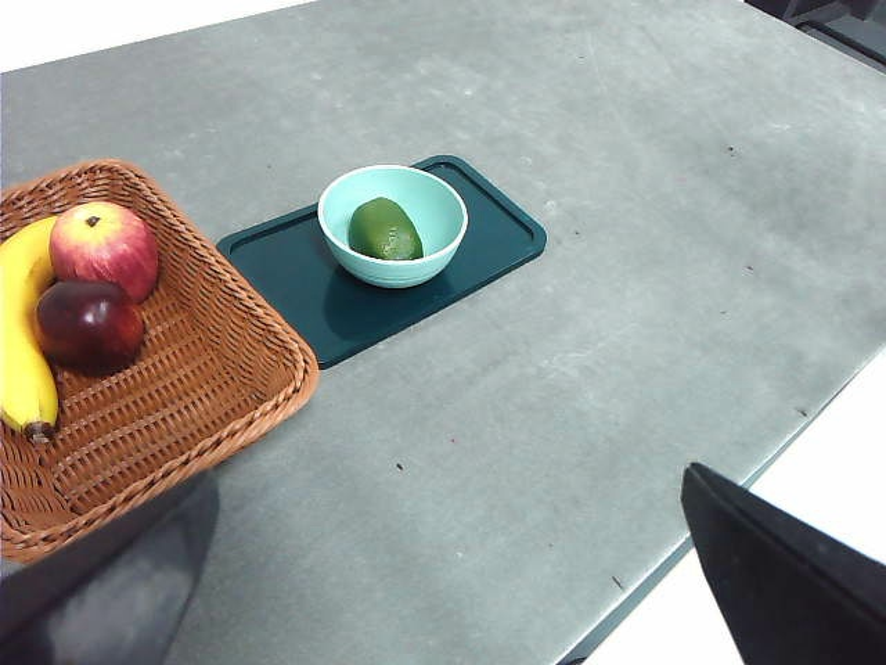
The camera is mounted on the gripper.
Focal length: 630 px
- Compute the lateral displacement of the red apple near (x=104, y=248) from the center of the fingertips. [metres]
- Left by 0.239 metres.
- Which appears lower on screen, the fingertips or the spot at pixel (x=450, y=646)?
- The spot at pixel (x=450, y=646).
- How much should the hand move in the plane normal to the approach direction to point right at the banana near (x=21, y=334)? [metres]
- Left by 0.282 metres, down by 0.074 metres.
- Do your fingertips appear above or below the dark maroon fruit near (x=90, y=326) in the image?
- Below.
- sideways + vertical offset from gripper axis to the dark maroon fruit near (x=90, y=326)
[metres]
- Left by 0.232 metres, down by 0.066 metres.
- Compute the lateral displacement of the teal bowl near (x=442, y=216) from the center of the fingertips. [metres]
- Left by 0.011 metres.
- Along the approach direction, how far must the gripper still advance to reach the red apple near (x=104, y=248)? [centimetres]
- 32.0 centimetres.
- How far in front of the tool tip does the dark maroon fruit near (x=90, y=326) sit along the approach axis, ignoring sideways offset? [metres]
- 0.274 metres.
